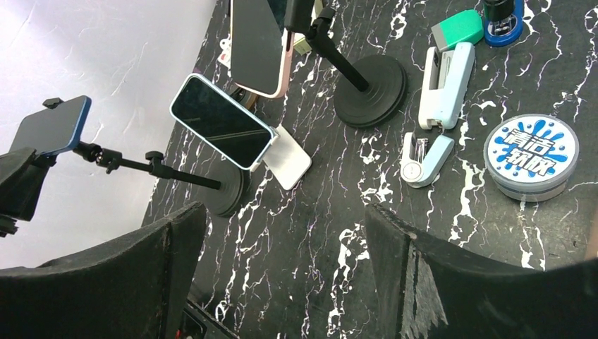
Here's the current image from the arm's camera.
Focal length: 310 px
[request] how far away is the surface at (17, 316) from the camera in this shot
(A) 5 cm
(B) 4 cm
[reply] A
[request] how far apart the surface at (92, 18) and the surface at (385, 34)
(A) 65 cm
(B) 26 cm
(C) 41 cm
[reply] A
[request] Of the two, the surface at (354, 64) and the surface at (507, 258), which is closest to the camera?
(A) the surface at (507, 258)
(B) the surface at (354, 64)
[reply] A
